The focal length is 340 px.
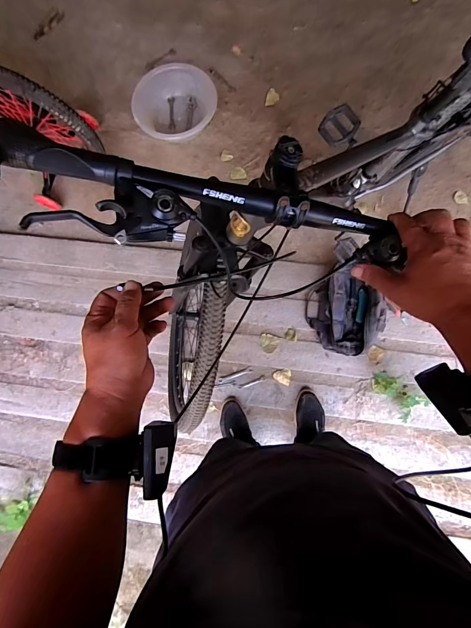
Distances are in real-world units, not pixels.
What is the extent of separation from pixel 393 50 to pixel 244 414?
5.423 ft

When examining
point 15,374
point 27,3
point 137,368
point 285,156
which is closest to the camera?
point 137,368

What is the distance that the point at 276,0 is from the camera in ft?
4.714

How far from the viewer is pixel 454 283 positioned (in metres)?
0.345

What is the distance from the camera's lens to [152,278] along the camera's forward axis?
4.422 ft

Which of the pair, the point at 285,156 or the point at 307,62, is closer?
the point at 285,156

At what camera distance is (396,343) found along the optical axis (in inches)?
48.37

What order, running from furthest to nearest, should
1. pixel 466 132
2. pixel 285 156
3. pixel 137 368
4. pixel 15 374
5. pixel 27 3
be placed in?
pixel 27 3 > pixel 15 374 > pixel 466 132 > pixel 285 156 > pixel 137 368

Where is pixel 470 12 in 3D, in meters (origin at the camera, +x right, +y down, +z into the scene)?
(0.967, -1.239, 1.405)

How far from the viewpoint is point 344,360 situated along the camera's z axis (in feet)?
4.031

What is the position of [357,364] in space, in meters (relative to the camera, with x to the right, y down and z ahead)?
(0.433, 0.180, 1.212)

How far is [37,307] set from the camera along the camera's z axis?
1369 millimetres

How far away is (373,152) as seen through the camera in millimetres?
689

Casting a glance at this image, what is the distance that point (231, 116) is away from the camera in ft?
4.701

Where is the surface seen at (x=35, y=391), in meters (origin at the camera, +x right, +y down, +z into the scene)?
(-0.784, 0.304, 1.338)

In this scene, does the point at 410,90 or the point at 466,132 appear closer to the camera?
the point at 466,132

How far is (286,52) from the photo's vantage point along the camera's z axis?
56.32 inches

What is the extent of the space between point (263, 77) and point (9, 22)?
1106 millimetres

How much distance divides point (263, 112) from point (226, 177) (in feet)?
1.001

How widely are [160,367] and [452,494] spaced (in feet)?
3.587

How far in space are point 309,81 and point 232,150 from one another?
0.418 meters

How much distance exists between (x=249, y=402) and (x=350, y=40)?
1.634 meters

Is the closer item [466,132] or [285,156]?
[285,156]
